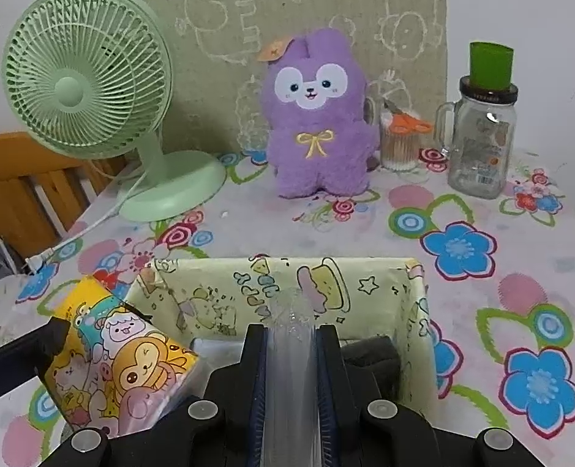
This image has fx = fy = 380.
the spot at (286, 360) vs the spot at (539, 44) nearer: The spot at (286, 360)
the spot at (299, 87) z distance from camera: 43.7 centimeters
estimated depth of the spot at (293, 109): 44.0 centimeters
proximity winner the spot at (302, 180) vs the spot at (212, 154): The spot at (302, 180)
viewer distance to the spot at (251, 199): 49.4 centimeters
